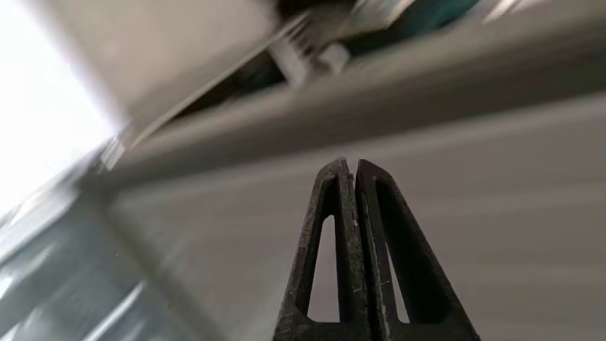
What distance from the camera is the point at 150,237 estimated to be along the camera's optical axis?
1.706 ft

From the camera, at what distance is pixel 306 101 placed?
29.8 cm

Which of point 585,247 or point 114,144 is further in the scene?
point 114,144

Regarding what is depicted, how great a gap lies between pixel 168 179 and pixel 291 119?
168 mm

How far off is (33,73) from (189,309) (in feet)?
1.033

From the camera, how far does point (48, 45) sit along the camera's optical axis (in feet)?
1.629

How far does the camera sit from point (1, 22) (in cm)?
46.8

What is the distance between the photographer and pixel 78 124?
0.508 m

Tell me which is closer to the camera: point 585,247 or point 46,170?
point 585,247

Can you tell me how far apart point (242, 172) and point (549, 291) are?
0.730 ft

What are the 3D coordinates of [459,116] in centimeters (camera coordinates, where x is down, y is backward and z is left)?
(-2.8, -25.1, -8.1)

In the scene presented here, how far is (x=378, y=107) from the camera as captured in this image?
0.891 ft

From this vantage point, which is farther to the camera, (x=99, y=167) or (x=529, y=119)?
(x=99, y=167)

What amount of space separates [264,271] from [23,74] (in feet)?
0.993

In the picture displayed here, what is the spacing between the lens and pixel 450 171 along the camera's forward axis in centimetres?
27.0

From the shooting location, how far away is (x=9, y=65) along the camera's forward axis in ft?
1.537

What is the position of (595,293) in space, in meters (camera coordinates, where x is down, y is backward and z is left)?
(0.072, -0.277, -0.172)

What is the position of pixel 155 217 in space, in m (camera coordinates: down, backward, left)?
(0.047, -0.485, 0.147)

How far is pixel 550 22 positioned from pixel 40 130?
0.456 meters

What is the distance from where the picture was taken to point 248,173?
0.364 meters
